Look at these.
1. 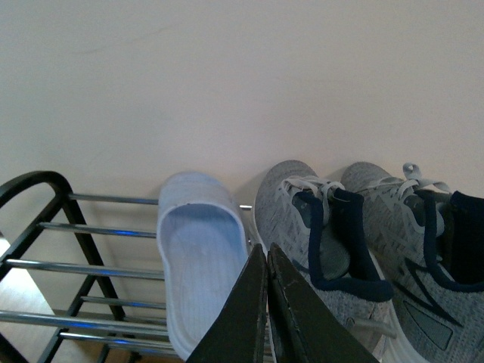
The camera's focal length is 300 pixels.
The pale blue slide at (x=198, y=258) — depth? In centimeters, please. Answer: 31.8
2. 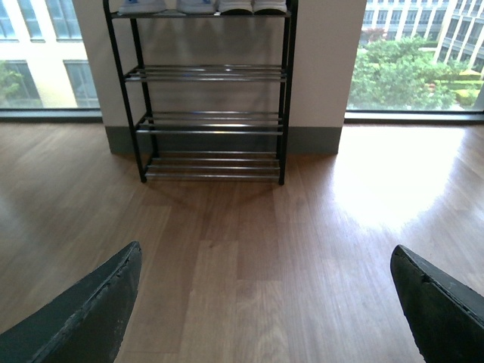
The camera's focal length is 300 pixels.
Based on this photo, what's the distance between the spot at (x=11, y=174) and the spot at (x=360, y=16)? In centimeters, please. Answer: 144.9
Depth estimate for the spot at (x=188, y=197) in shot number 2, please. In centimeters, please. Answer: 107.7
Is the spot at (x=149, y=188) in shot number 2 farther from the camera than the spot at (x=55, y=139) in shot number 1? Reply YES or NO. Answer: YES
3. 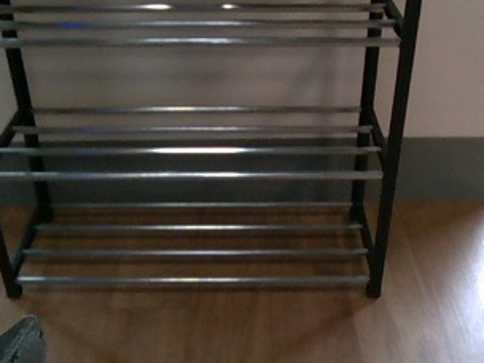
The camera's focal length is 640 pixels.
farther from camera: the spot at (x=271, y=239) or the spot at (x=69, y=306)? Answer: spot at (x=271, y=239)
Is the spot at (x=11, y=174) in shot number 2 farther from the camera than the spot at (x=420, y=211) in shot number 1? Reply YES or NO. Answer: YES
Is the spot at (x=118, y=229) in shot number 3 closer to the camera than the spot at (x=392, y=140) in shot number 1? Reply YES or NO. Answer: NO
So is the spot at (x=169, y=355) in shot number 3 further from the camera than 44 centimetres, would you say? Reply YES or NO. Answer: YES
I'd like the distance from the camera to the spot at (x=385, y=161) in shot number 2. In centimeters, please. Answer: 134.0
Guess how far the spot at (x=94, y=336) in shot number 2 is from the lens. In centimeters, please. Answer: 7.3
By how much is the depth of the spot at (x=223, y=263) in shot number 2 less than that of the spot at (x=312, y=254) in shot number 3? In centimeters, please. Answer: 14.8
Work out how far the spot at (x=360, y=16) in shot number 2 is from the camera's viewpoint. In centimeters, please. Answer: 101.1
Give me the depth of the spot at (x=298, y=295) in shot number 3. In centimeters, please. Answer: 91.1
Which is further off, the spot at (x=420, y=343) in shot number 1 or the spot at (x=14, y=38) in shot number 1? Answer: spot at (x=14, y=38) in shot number 1
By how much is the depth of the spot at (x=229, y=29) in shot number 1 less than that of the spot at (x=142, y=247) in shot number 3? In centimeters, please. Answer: 69.0
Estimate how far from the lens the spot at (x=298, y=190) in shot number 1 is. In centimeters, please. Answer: 26.3
